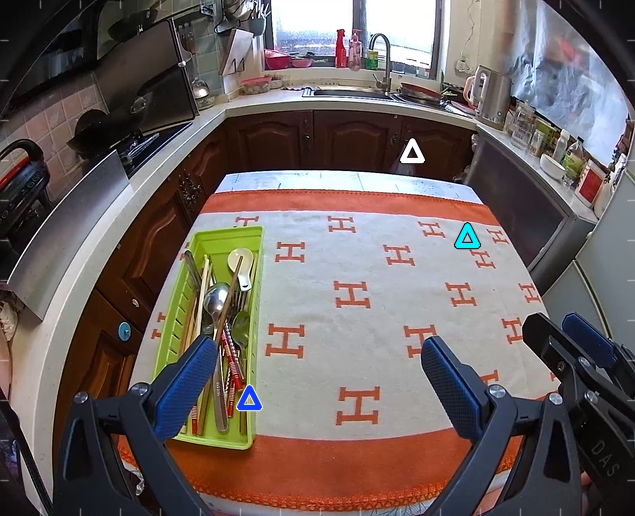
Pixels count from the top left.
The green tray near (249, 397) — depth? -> 20.4 cm.
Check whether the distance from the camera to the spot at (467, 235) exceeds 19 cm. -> Yes.
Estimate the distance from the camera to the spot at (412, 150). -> 91.4 cm.
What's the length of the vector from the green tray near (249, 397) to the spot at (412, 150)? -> 107.3 cm.
